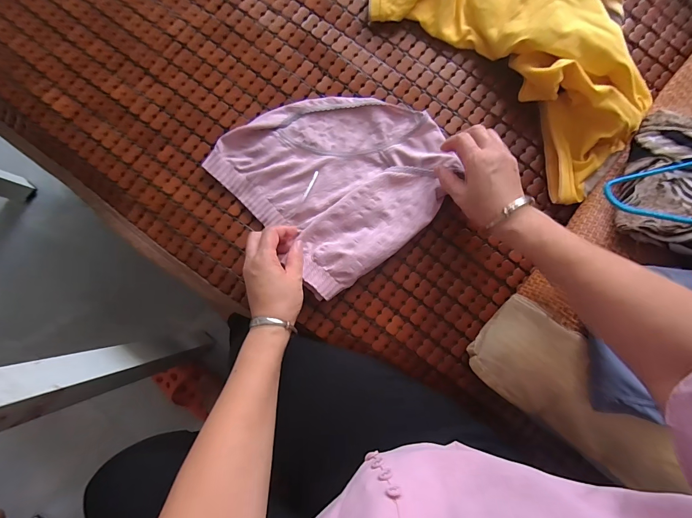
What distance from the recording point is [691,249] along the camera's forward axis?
35.6cm

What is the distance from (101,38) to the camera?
48.2 centimetres

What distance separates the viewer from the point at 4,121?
482 mm

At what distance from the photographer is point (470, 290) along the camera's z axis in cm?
45.2

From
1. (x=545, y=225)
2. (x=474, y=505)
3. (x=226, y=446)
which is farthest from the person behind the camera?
(x=545, y=225)

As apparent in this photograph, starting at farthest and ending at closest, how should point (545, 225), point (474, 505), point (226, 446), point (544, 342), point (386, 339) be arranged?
1. point (386, 339)
2. point (544, 342)
3. point (545, 225)
4. point (226, 446)
5. point (474, 505)

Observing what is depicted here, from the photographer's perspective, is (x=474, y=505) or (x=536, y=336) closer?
(x=474, y=505)

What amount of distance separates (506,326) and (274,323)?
10.74 inches

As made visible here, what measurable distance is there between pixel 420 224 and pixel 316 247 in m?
0.14

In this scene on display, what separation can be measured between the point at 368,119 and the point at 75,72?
40.5 cm

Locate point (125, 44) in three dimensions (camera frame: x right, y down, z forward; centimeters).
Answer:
(-30.4, -29.6, 48.0)

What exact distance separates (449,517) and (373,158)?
1.287 ft

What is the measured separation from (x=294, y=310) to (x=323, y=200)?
156 millimetres

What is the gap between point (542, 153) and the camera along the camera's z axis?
1.516 ft

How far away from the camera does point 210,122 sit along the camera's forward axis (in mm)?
470

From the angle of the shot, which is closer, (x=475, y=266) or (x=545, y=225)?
(x=545, y=225)

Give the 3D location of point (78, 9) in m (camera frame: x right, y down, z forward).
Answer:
(-0.371, -0.346, 0.484)

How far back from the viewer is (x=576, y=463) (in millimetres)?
436

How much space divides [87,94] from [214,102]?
0.561ft

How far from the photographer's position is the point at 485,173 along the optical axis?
1.195 ft

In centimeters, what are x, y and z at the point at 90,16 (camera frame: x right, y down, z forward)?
(-35.6, -33.7, 48.4)

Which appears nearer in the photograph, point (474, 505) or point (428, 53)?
point (474, 505)

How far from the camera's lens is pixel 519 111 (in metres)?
0.47
